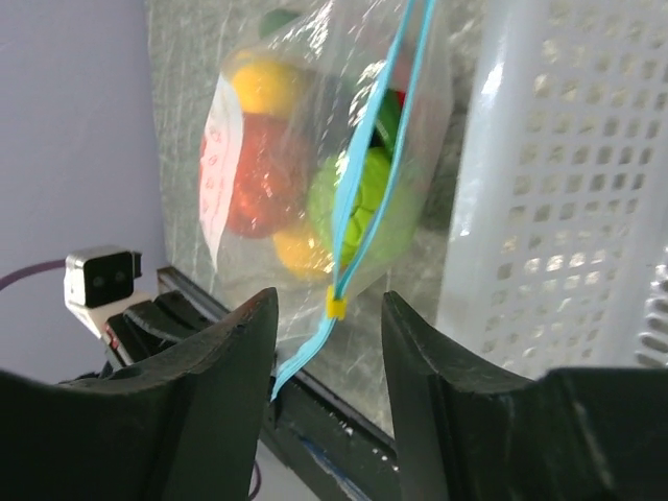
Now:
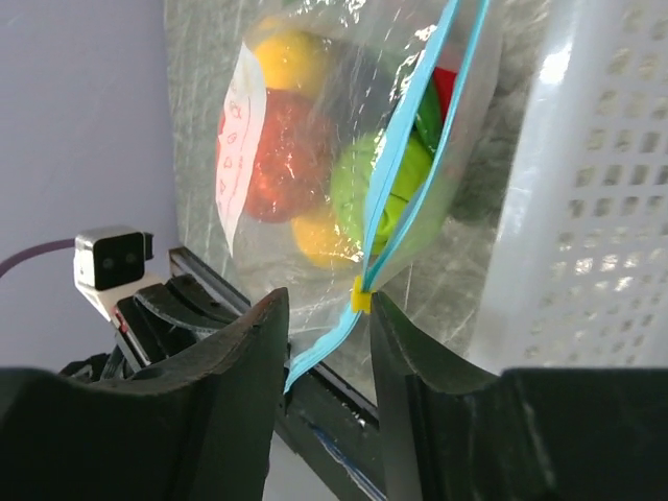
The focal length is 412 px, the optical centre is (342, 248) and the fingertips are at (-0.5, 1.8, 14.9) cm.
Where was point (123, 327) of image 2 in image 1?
[114, 343]
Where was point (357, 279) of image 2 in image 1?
[330, 288]
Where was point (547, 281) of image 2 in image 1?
[497, 280]
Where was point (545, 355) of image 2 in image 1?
[502, 349]
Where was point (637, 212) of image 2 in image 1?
[576, 217]
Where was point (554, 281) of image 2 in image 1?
[504, 280]
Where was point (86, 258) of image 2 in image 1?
[76, 277]
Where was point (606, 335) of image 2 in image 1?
[560, 330]
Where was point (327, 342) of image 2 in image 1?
[308, 349]
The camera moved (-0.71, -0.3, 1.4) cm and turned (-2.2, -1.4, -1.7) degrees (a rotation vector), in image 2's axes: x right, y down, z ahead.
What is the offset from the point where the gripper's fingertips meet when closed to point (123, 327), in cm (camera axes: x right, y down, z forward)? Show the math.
Match in image 1: (114, 343)
Lens distortion: small
Corrected for the turn = (114, 343) rotated by (2.2, 1.4, 1.7) degrees = (126, 319)
Shift in y = 319 − 327 = -8 px, too small to triangulate
Depth ≈ 28.3 cm
Right of the camera ≈ -15.2 cm
Down from the camera ≈ 5.5 cm
From the fingertips = (right, down, depth) − fingertips = (-15.2, 5.5, 28.3) − (-0.5, 1.8, 14.9) = (-14.7, 3.7, 13.4) cm
Would the fingertips close on that exact spot? no
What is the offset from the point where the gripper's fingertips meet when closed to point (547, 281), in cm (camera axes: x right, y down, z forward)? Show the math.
Match in image 1: (497, 280)
Lens distortion: small
Corrected for the turn = (497, 280) rotated by (2.2, 1.4, 1.7) degrees = (507, 269)
Shift in x = 507 − 547 = -40 px
Pixels from centre = 507 − 342 = 165 px
Depth = (focal length × move right − pixels from centre × move ahead) / shift = (412 × (-0.71) − 165 × 1.4) / (-40) = (-292.52 − 231) / (-40) = -523.52 / (-40) = 13.1 cm
Right of the camera = (x − centre x) × depth / focal length = (547 − 342) × 13.1 / 412 = 6.5 cm
Down from the camera = (y − centre y) × depth / focal length = (281 − 248) × 13.1 / 412 = 1.0 cm
From the fingertips = (right, down, depth) − fingertips = (6.5, 1.0, 13.1) − (-0.5, 1.8, 14.9) = (7.0, -0.8, -1.8) cm
Would the fingertips close on that exact spot? no
